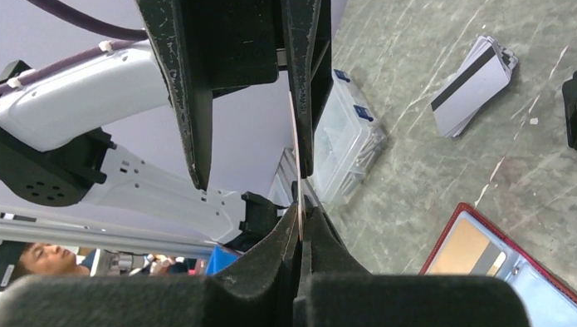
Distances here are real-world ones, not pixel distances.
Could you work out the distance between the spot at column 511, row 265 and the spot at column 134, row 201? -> I'd say 0.405 m.
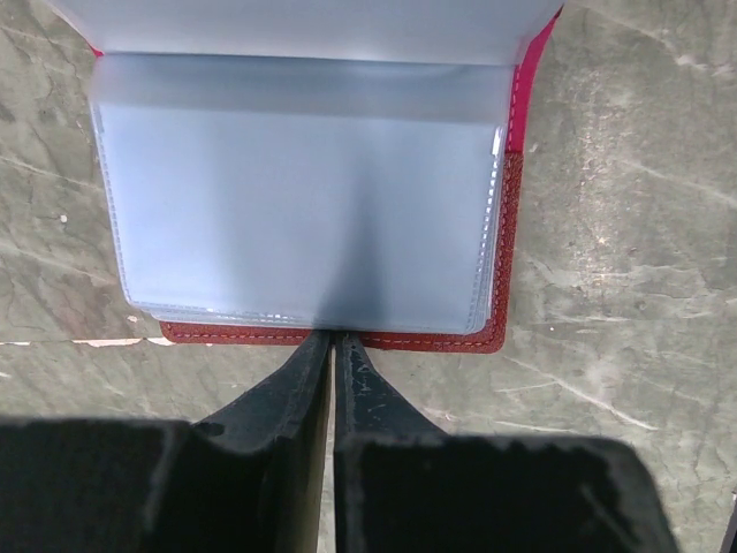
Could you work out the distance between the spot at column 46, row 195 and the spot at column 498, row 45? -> I'd say 0.129 m.
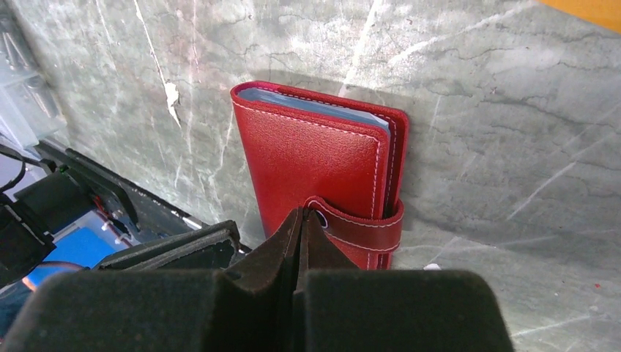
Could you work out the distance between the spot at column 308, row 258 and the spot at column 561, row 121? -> I'd say 0.081 m.
